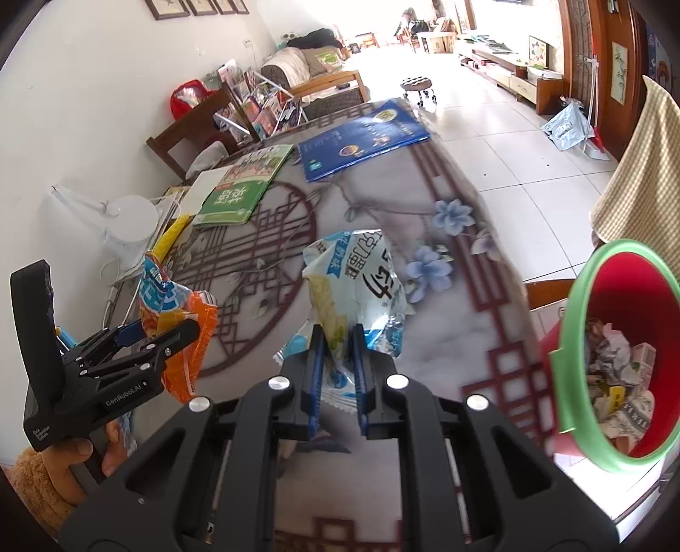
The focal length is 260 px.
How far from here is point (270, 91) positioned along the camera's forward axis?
4.913 feet

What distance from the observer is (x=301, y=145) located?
563mm

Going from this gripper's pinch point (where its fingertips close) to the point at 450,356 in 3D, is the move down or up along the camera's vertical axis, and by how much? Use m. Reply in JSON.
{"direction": "down", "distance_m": 0.053}

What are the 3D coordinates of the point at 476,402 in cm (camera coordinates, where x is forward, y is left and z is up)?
(6.5, -4.3, -4.2)

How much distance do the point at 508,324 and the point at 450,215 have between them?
16.6 cm

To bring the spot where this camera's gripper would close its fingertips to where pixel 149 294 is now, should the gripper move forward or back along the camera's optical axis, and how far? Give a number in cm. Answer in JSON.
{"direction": "forward", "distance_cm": 4.0}

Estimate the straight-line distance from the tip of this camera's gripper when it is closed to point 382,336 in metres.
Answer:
0.026

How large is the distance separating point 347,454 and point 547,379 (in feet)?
0.689

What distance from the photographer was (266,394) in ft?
0.239

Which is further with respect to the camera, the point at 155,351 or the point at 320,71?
the point at 320,71

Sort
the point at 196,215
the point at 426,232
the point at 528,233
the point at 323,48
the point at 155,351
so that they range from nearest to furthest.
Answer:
the point at 155,351
the point at 426,232
the point at 196,215
the point at 528,233
the point at 323,48

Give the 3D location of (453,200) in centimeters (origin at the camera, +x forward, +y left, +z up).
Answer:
(33.7, -16.3, 9.3)

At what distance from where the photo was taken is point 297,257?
375 mm

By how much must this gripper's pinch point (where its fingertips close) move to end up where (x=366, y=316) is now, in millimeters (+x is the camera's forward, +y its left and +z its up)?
(5, -14, 10)

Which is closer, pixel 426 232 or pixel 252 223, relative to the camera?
pixel 426 232

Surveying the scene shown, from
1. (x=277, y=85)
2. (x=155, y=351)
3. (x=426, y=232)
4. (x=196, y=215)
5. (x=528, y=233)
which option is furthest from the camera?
(x=277, y=85)

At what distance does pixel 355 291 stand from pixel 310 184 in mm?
382

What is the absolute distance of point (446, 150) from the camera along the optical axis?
41.4 cm

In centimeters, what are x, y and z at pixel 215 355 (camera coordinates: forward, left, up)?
(32.8, 17.5, -12.6)

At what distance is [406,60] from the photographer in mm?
3201

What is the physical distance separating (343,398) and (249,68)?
1978mm

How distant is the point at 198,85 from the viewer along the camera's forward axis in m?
0.931

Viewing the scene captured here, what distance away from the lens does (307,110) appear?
1826 mm

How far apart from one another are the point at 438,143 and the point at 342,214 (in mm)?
238

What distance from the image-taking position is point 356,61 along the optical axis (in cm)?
363.3

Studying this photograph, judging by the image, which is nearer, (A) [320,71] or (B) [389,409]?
(B) [389,409]

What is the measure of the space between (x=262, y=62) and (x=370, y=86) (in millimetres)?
1346
